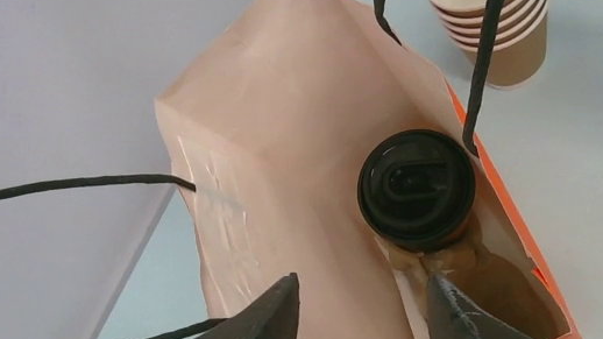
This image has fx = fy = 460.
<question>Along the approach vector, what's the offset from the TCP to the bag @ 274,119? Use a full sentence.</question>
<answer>The along-axis distance from the fingertips to the bag @ 274,119 works out to 6.6 in.</answer>
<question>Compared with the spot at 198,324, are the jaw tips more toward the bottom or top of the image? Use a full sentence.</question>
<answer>The jaw tips are closer to the top edge than the spot at 198,324.</answer>
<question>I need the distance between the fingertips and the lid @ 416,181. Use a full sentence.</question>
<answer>The distance from the fingertips to the lid @ 416,181 is 7.7 in.</answer>
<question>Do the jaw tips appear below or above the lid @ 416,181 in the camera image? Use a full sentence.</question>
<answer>In the camera image, the jaw tips are below the lid @ 416,181.</answer>
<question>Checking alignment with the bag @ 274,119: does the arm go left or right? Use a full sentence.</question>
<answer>Compared with the jaws, the bag @ 274,119 is off to the left.</answer>
